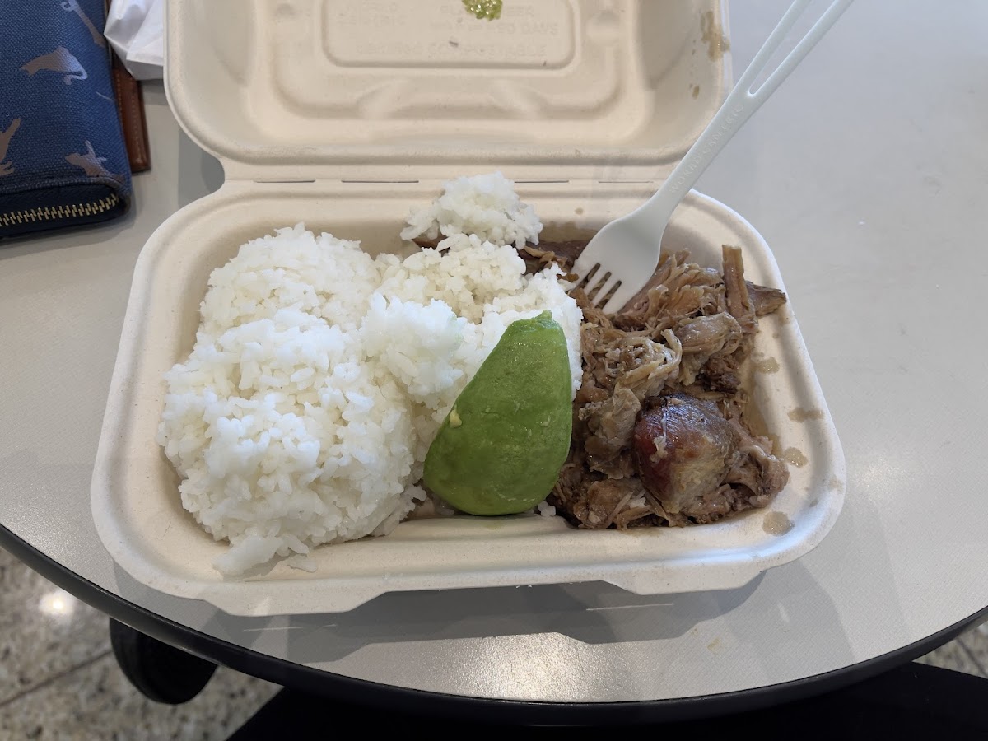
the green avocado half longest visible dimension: 65 millimetres
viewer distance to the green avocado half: 216 millimetres
